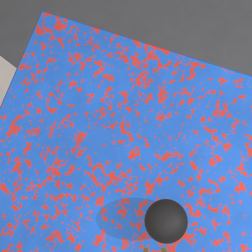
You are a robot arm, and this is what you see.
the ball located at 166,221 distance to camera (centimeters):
32
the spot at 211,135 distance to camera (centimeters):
37
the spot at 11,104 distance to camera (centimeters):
41
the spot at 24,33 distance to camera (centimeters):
119
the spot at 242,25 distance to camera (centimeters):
110
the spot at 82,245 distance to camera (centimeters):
37
